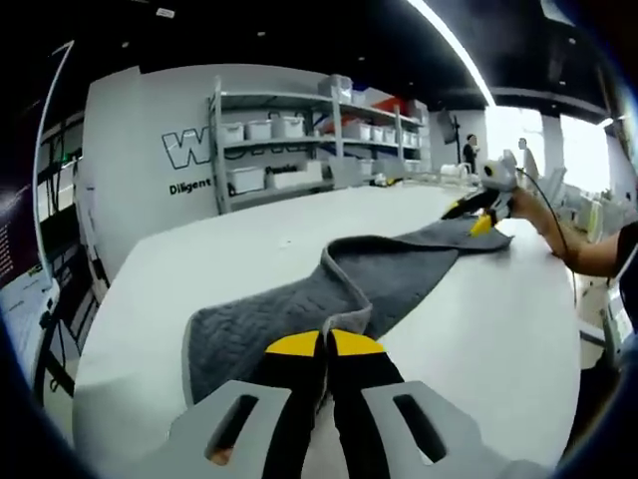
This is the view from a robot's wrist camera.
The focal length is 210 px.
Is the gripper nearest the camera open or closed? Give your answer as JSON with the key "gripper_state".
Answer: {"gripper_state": "closed"}
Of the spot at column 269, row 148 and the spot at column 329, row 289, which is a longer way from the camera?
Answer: spot at column 269, row 148
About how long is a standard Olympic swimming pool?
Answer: An Olympic swimming pool is 50 metres long.
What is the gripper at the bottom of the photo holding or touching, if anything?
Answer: the edge of the grey quilted cloth
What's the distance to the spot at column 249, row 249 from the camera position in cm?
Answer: 47
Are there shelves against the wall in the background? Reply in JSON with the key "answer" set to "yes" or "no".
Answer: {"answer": "yes"}
